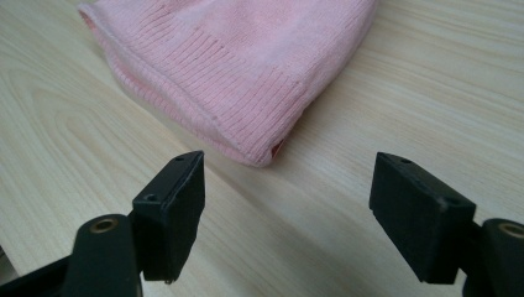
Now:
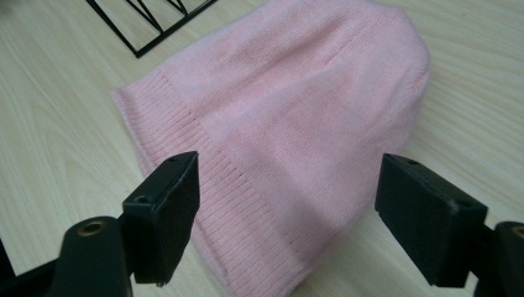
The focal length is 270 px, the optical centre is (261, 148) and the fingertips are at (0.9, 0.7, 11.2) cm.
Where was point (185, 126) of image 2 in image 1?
[160, 19]
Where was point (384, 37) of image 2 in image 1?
out of view
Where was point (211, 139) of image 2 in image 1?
[188, 23]
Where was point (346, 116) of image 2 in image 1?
out of view
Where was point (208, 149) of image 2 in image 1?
[185, 30]
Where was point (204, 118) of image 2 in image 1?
[179, 12]
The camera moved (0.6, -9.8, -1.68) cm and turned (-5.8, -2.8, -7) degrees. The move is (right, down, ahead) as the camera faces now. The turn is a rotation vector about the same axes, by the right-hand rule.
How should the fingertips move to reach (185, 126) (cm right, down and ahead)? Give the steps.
Match in image 1: (160, 19)
Lens distortion: small
With the camera's turn undone = (160, 19) rotated by (5.8, 2.8, 7) degrees = (188, -25)
Disparity in y = -25 − 126 = -151 px
Pixels from centre = -25 − 148 = -173 px
Depth = (focal length × move down − pixels from centre × move ahead) / disparity = (270 × (-9.8) − (-173) × (-1.68)) / (-151) = (-2646 − 290.64) / (-151) = -2936.64 / (-151) = 19.4 cm
Right of the camera = (x − centre x) × depth / focal length = (185 − 261) × 19.4 / 270 = -5.5 cm
Down from the camera = (y − centre y) × depth / focal length = (126 − 148) × 19.4 / 270 = -1.6 cm
From the fingertips = (right, down, depth) − fingertips = (-5.5, -1.6, 19.4) − (0.9, 0.7, 11.2) = (-6.4, -2.3, 8.2) cm
Between the fingers? no
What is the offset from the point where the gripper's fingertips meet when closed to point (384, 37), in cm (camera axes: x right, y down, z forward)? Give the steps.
Match in image 1: out of view, so can't triangulate
Depth by eye ≈ 18.1 cm
Right of the camera ≈ 8.4 cm
Down from the camera ≈ -7.5 cm
From the fingertips = (right, down, depth) − fingertips = (8.4, -7.5, 18.1) − (0.9, 0.7, 11.2) = (7.5, -8.2, 6.9) cm
Between the fingers? no
